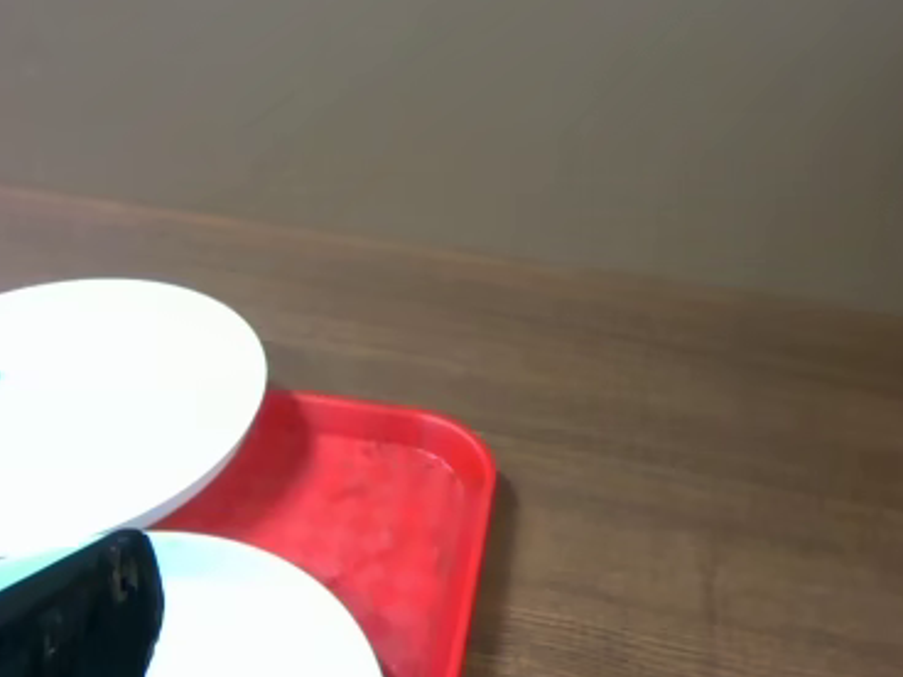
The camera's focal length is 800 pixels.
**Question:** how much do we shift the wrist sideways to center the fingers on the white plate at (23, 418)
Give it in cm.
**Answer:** left by 24.9 cm

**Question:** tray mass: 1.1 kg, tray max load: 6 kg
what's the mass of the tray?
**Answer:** The tray's mass is 1.1 kg.

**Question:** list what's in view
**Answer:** two white round dishes, red tray, wooden tabletop, black gripper part

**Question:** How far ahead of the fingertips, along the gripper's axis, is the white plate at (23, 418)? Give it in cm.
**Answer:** 24.1 cm

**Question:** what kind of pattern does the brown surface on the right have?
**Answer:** wood grain

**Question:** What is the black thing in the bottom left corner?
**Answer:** It looks like part of the robot's own gripper.

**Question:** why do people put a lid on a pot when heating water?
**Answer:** The lid keeps heat in, so the water boils sooner.

